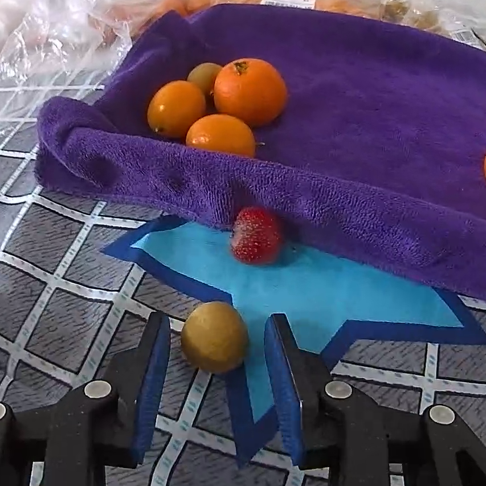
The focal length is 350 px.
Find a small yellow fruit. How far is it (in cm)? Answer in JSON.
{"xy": [213, 335], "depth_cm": 11.4}
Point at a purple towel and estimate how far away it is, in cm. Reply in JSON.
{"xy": [368, 166], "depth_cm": 16.9}
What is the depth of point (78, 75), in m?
0.266
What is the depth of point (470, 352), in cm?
11.0
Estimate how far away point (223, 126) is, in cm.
15.9
